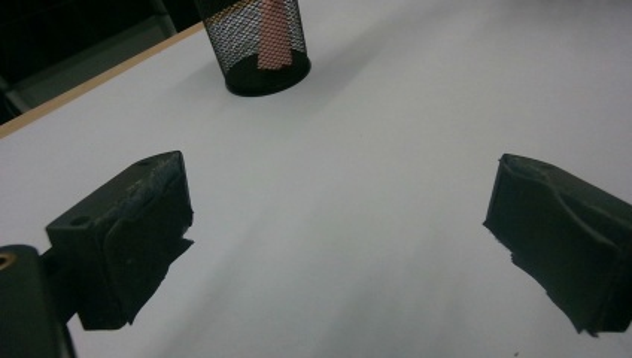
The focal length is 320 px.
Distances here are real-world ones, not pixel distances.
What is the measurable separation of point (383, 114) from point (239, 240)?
0.14 metres

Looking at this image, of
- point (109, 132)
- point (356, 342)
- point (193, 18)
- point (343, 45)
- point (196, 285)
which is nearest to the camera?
point (356, 342)

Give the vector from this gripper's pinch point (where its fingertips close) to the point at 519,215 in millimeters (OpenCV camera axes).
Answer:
(37, 6, -38)

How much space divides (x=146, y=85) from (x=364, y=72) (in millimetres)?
233

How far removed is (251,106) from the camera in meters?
0.28

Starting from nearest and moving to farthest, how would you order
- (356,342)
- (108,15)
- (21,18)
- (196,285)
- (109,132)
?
(356,342) → (196,285) → (109,132) → (21,18) → (108,15)

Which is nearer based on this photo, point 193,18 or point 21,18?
point 21,18

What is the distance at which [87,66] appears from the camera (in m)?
1.47

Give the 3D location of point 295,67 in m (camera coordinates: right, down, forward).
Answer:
(-0.018, -0.099, 0.287)

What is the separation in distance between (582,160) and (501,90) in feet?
0.27

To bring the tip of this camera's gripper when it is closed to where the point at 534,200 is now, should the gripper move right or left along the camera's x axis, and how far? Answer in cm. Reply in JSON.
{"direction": "right", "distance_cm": 3.7}

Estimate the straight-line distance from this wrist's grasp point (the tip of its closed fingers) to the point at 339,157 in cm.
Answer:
9.9

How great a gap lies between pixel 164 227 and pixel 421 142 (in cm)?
16.6

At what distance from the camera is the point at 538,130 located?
7.68 inches

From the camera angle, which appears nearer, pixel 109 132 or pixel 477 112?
pixel 477 112

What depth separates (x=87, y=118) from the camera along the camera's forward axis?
0.31 meters

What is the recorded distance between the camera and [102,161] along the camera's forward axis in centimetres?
25.3

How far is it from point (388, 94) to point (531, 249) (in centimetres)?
19.9

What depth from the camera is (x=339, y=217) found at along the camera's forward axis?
17.3 centimetres

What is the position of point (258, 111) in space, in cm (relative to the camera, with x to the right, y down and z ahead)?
(-4.8, -5.6, 26.8)

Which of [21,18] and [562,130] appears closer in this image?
[562,130]

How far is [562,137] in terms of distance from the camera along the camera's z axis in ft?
0.61

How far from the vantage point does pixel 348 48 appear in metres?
0.33

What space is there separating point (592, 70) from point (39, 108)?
0.56 meters

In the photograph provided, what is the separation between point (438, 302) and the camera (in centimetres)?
13.2

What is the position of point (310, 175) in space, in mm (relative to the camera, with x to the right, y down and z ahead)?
(-3, -2, 201)

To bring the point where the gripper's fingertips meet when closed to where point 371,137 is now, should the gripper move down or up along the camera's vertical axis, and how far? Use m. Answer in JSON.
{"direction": "up", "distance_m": 0.030}
